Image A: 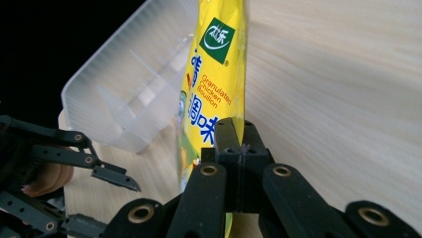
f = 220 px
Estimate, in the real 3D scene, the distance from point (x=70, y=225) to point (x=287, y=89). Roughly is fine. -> 23 cm.
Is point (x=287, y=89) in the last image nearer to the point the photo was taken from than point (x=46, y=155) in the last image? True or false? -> False.
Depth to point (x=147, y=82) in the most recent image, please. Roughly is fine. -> 39 cm.
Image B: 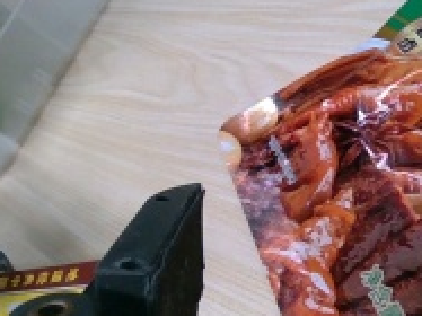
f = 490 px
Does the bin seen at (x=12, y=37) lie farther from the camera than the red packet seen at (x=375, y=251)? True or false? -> True.
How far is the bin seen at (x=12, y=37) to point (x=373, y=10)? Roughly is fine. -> 24 cm.
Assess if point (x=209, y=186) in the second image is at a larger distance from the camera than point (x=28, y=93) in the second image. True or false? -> False.
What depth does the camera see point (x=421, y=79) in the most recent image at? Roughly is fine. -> 17 cm.
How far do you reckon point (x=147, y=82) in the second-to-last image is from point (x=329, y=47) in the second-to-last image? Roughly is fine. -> 29 cm.
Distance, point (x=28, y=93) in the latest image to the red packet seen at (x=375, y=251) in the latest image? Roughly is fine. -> 29 cm.
